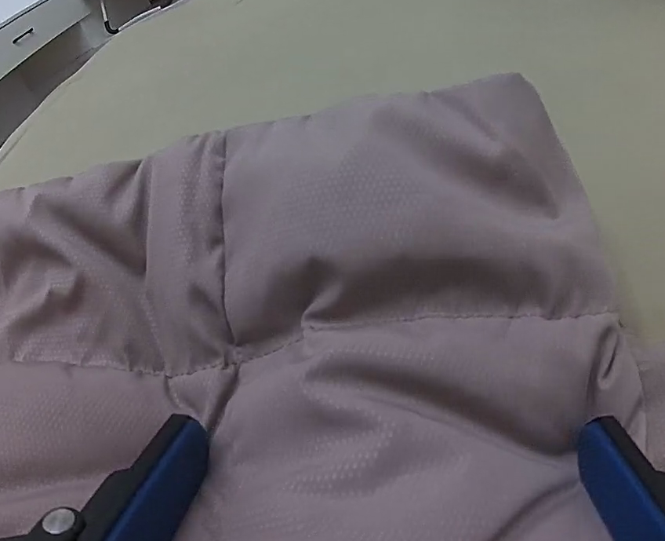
What's the as-the-crow-flies distance from point (591, 377) to point (93, 17) (inches)? Leave out the unit.
=> 91.3
Estimate depth: point (408, 126). Measure in inches. Leave out the unit.
=> 5.0
is the camera less than 50 inches away from point (93, 17)
Return a boolean.
=> false
how far is it point (230, 341) to point (117, 43)
Measure in inches. Leave out the unit.
=> 47.4
Q: distance between point (194, 246) and point (419, 447) (inches)? Leave out the unit.
=> 3.2
please estimate depth for point (194, 246)
Measure in inches. Leave out the unit.
=> 5.3
Estimate the distance from the camera to point (591, 377). Measure in inches. Leave out the unit.
=> 3.8
What distance separates point (117, 43) from the camera (inches)? Leave out the unit.
=> 40.8
